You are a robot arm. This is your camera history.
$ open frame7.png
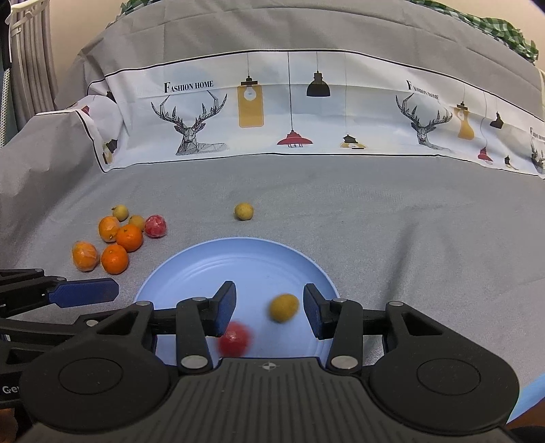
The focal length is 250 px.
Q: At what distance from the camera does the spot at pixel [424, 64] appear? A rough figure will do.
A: Estimated at 19 inches.
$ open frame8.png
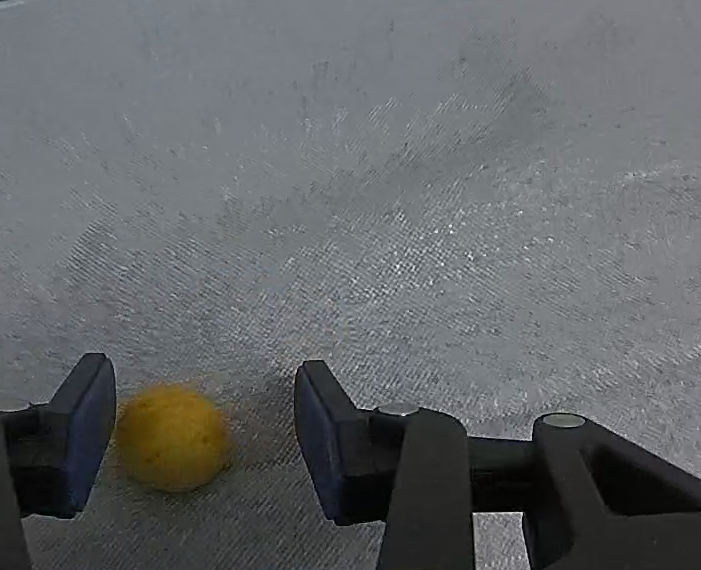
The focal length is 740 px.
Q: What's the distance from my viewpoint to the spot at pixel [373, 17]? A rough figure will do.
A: That's 10 inches.
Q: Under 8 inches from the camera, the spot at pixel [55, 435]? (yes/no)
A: Yes
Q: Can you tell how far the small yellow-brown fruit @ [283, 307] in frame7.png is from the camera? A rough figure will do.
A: That's 9 inches.
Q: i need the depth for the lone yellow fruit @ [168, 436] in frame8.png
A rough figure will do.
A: Somewhere near 7 inches.
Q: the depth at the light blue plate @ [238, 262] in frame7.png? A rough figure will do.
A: It's roughly 11 inches from the lens.
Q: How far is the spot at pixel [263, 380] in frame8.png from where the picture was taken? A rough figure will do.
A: I'd estimate 7 inches.
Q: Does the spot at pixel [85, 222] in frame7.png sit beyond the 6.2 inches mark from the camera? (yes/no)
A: Yes
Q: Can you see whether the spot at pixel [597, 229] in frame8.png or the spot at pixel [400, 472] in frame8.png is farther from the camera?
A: The spot at pixel [597, 229] in frame8.png is the farther one.
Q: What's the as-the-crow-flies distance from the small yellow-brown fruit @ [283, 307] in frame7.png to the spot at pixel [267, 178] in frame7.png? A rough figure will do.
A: The distance is about 11 inches.
